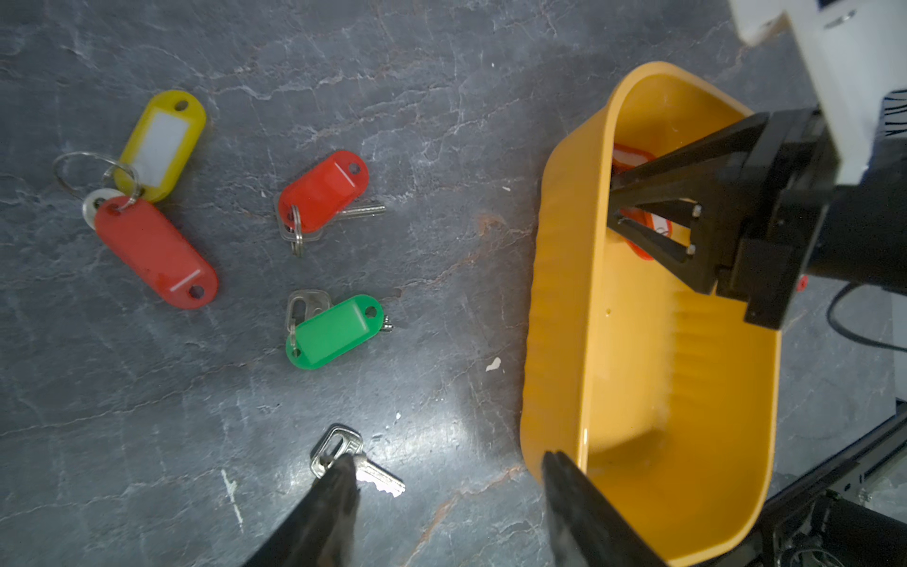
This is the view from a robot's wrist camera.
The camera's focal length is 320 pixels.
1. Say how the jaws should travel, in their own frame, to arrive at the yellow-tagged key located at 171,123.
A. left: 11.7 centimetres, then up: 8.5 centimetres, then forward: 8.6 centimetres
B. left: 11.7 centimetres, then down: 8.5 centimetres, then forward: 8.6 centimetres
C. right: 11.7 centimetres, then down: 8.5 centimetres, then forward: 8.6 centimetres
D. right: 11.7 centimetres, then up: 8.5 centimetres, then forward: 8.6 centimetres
A
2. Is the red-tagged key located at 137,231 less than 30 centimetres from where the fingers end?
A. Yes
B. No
A
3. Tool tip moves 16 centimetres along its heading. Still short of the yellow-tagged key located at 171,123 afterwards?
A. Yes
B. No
B
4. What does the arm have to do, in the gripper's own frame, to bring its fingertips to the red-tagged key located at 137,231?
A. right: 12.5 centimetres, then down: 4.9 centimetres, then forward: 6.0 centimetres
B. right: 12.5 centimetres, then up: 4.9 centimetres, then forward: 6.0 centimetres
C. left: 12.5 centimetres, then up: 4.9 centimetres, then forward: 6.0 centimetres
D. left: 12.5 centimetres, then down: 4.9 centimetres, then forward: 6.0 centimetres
C
